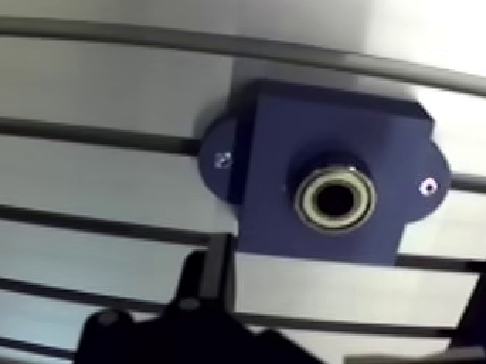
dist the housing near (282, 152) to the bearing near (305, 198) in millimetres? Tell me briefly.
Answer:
That's roughly 21 mm.
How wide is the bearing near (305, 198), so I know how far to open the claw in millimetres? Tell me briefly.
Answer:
It's about 32 mm across.
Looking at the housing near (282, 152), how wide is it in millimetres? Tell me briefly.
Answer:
Roughly 77 mm.
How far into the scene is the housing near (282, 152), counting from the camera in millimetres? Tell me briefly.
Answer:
The housing near (282, 152) sits about 226 mm away.
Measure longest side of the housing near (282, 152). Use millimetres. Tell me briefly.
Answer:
It's 118 mm long.
